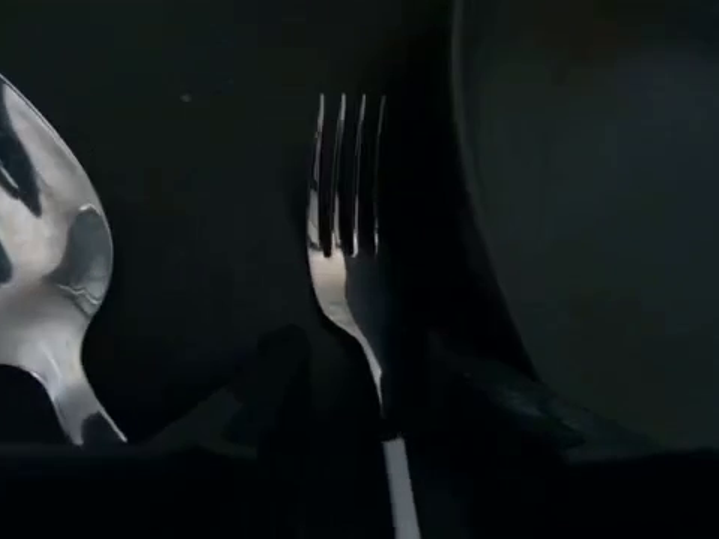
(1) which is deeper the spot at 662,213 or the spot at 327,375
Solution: the spot at 662,213
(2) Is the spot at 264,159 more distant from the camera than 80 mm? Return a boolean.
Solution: true
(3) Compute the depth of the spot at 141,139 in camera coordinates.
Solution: 100 mm
